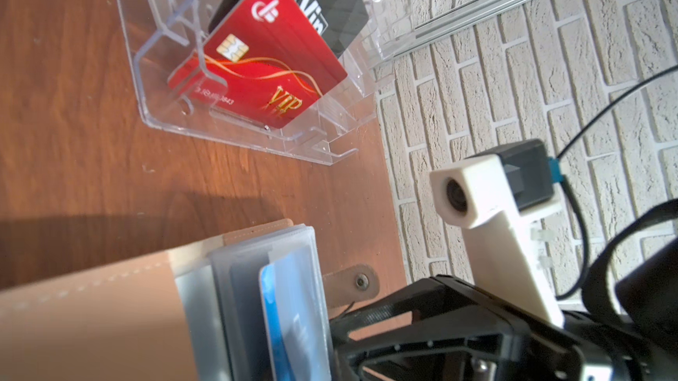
Will moving the gripper forward by 30 millimeters undershoot the red VIP card at the fingertips? True or false? -> true
Quick check: is the red VIP card to the left of the end effector? True or false? -> true
